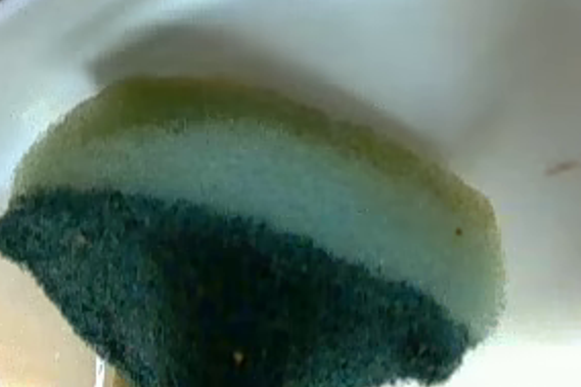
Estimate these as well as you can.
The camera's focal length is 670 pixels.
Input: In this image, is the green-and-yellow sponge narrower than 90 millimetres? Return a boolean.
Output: True
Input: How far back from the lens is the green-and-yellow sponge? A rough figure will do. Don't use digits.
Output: Seventy-seven millimetres
